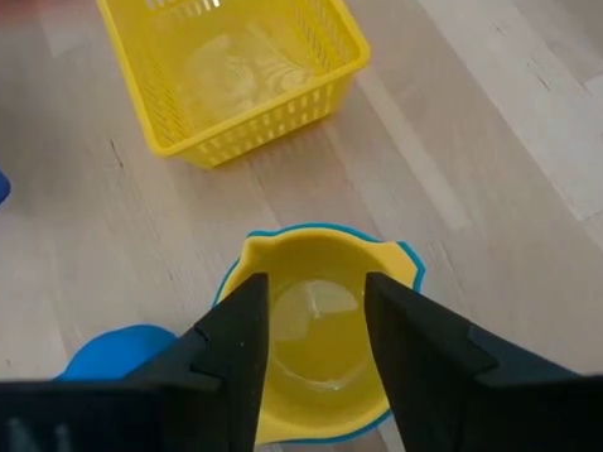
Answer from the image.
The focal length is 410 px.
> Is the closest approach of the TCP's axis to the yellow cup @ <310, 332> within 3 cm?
Nope.
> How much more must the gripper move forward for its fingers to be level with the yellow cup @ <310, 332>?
7.6 cm.
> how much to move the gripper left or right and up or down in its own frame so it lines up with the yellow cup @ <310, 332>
Right: 0.3 cm, down: 6.6 cm.
